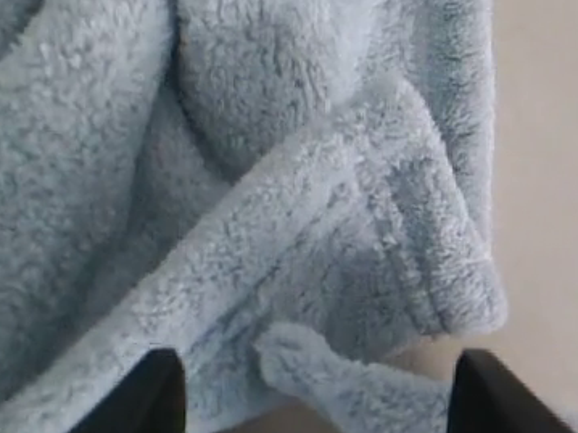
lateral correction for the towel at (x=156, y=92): Left
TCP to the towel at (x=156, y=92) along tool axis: 83 mm
